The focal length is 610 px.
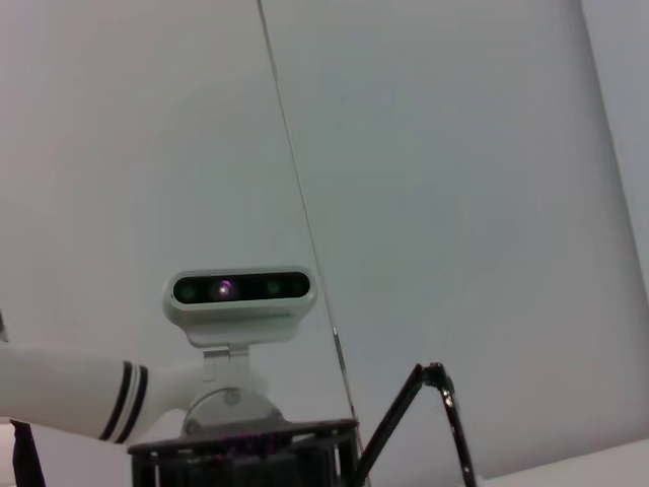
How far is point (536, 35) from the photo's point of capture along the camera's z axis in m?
0.79

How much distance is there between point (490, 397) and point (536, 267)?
6.99 inches

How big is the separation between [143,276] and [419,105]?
0.41 m

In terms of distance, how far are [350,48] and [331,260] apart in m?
0.27

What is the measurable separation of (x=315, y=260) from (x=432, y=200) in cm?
16.8

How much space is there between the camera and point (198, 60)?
765 millimetres

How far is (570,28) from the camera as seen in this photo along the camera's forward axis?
2.589ft

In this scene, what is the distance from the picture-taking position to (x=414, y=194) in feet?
2.57

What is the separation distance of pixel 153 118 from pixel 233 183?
0.412ft

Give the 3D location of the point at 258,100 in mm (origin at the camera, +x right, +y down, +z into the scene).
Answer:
(-92, -180, 770)

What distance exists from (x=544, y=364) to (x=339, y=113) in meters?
0.42

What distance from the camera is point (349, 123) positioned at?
77.7 centimetres

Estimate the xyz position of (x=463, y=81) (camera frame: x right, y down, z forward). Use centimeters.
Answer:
(16.8, -20.8, 78.4)

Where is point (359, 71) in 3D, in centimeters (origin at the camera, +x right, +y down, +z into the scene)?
(3.5, -21.9, 77.6)

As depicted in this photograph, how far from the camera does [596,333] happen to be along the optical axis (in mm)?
800

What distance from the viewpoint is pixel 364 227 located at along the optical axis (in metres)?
0.78

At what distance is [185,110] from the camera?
0.77 meters

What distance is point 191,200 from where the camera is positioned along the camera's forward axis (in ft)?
2.52
